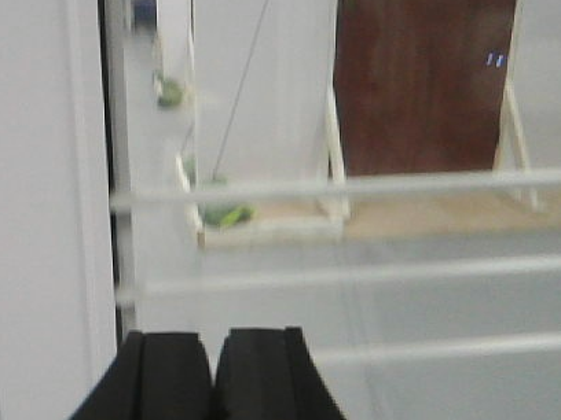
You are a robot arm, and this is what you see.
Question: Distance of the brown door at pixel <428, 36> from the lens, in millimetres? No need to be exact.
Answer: around 493 mm

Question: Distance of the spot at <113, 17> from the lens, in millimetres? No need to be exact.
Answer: around 460 mm

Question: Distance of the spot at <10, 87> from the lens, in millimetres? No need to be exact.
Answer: around 383 mm

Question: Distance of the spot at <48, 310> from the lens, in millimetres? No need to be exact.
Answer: around 420 mm

